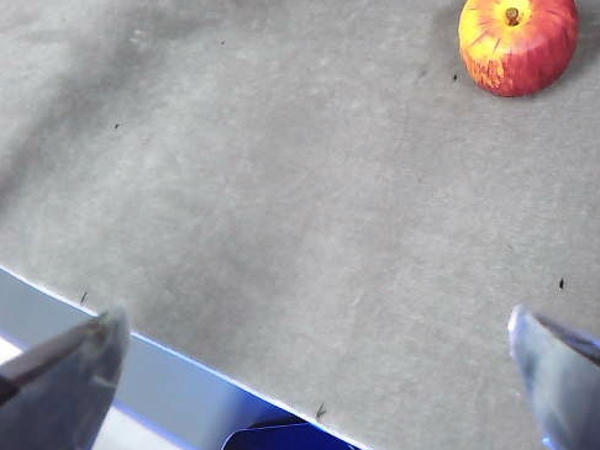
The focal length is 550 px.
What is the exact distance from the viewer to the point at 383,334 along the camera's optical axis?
1.139 feet

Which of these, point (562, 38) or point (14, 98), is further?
point (14, 98)

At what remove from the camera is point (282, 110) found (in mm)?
444

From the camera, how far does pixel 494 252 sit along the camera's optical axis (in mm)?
339

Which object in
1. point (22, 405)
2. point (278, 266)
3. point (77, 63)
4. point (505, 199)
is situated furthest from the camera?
point (77, 63)

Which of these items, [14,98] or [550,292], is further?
[14,98]

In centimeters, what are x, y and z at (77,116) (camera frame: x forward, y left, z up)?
(53.6, 21.0, 10.3)

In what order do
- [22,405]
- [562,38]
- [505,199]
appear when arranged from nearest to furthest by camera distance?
[22,405] → [562,38] → [505,199]

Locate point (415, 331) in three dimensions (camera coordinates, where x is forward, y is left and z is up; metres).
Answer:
(0.341, -0.071, -0.065)

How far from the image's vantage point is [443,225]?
358mm

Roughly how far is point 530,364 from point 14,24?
68.4 centimetres

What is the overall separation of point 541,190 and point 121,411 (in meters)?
0.32

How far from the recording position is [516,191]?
1.141 feet

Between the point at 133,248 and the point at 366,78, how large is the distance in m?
0.23

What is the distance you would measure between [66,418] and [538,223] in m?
0.30

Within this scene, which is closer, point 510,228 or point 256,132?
point 510,228

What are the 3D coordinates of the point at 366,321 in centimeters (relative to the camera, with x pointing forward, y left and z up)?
(35.5, -4.2, -6.2)

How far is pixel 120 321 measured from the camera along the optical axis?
0.421 ft

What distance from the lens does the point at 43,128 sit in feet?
1.79

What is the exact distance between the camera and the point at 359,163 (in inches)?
15.70

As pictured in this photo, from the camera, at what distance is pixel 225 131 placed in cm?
45.9

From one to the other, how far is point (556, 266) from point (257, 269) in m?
0.20

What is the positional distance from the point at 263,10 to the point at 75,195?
232 mm
